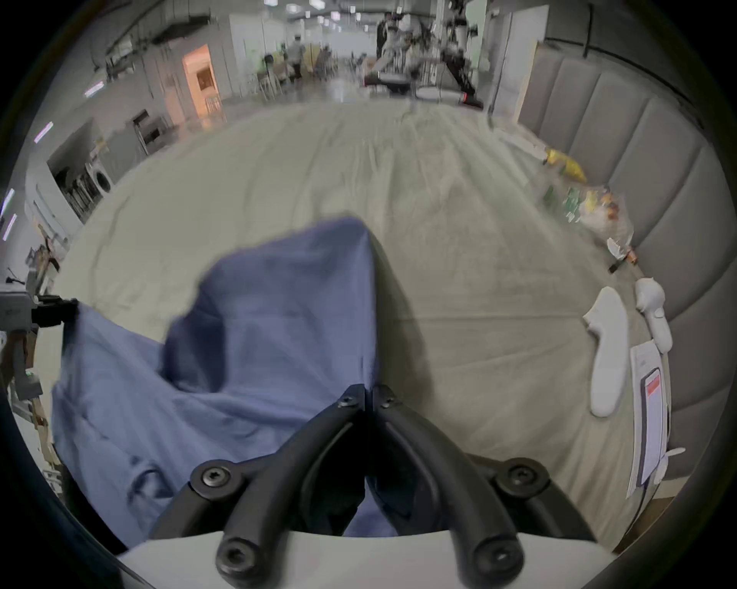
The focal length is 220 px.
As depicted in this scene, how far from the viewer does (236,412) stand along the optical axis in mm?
123

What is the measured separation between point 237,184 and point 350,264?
240mm

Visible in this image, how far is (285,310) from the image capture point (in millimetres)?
161

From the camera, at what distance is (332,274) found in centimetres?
16.9

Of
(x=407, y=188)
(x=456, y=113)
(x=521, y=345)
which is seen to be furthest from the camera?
(x=456, y=113)

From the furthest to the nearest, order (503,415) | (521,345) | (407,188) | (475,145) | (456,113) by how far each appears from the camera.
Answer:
(456,113) → (475,145) → (407,188) → (521,345) → (503,415)

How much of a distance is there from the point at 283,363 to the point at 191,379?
8.9 cm

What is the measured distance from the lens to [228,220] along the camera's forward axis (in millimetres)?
216

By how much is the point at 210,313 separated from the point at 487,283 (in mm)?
246

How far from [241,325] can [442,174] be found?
0.295 metres

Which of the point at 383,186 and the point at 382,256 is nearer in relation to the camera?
the point at 382,256

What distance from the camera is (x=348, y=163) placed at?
0.871ft

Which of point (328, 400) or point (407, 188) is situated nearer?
point (328, 400)

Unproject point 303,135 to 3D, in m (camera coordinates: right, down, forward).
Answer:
(-0.126, -0.307, 0.335)

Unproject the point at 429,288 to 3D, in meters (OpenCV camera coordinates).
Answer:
(0.049, -0.005, 0.172)

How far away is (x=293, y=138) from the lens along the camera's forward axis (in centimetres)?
33.0

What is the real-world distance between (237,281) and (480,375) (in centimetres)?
21.0

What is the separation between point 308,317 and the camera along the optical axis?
15.8 cm

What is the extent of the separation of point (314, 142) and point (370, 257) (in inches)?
11.34

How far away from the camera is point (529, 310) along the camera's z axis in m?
0.162

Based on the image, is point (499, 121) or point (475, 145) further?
point (499, 121)

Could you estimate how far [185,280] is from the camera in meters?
0.177

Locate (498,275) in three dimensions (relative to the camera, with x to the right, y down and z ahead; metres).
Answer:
(0.120, -0.017, 0.178)
